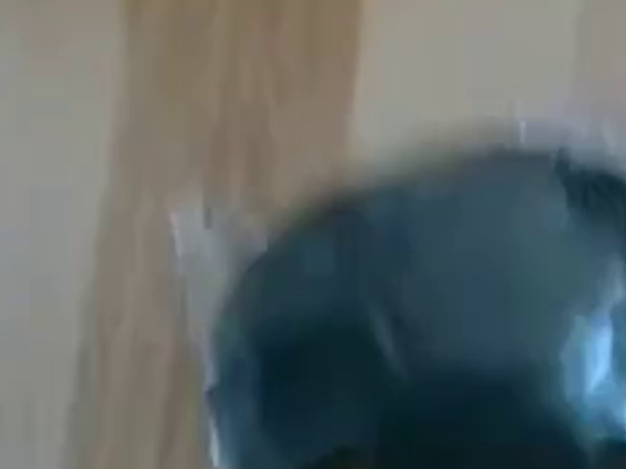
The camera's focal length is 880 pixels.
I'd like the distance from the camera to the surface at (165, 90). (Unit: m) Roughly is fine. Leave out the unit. 0.19
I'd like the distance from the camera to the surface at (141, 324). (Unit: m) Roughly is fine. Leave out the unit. 0.18
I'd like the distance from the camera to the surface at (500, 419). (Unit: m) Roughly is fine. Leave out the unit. 0.13
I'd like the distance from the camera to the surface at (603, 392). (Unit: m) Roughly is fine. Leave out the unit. 0.13
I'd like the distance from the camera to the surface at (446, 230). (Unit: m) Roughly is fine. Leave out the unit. 0.14
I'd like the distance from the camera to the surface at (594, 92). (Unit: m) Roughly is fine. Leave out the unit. 0.17
